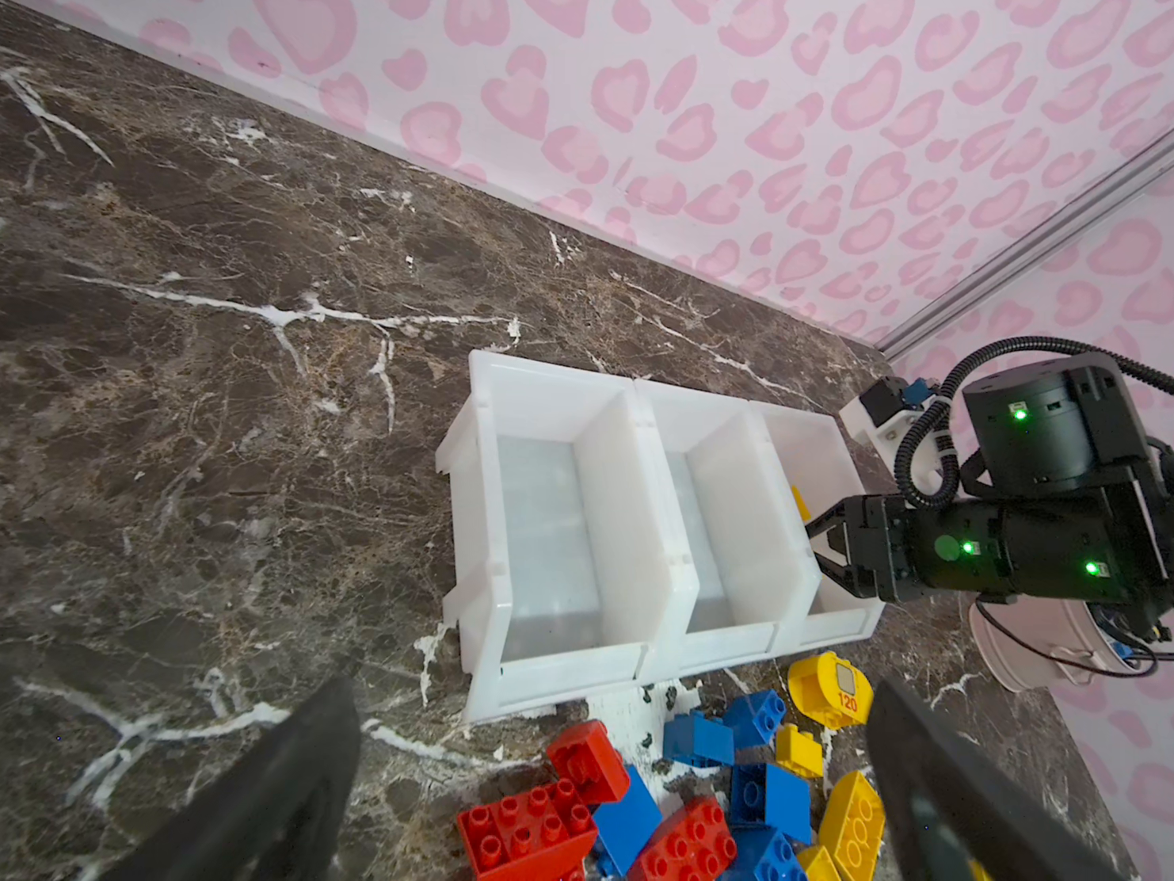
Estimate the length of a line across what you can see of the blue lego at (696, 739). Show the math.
True span ≈ 4.4 cm
Opposite edges: (663, 739), (733, 739)
Span in pixels = 733 − 663 = 70 px
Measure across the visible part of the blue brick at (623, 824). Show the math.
True span ≈ 3.4 cm
Opposite edges: (598, 807), (648, 841)
Span in pixels = √((648 − 598)² + (841 − 807)²) = 60 px
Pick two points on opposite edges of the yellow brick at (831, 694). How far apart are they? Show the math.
True span ≈ 5.6 cm
Opposite edges: (822, 654), (840, 728)
Span in pixels = √((840 − 822)² + (728 − 654)²) = 76 px
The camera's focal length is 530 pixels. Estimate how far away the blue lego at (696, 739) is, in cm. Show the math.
Distance from the camera = focal length × true span ÷ span in pixels = 530 × 4.4 ÷ 70 = 33.3 cm
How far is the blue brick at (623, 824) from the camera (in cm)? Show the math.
Distance from the camera = focal length × true span ÷ span in pixels = 530 × 3.4 ÷ 60 = 30.0 cm
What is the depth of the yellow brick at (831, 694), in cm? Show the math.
Distance from the camera = focal length × true span ÷ span in pixels = 530 × 5.6 ÷ 76 = 39.1 cm
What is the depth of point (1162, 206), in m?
0.67
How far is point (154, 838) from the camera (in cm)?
6.1
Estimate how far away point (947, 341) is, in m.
0.86
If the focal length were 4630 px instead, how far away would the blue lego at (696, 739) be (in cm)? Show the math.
Distance from the camera = focal length × true span ÷ span in pixels = 4630 × 4.4 ÷ 70 = 291.0 cm
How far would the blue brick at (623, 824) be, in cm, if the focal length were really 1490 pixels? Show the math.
Distance from the camera = focal length × true span ÷ span in pixels = 1490 × 3.4 ÷ 60 = 84.4 cm
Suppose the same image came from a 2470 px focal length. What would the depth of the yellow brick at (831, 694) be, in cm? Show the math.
Distance from the camera = focal length × true span ÷ span in pixels = 2470 × 5.6 ÷ 76 = 182.0 cm
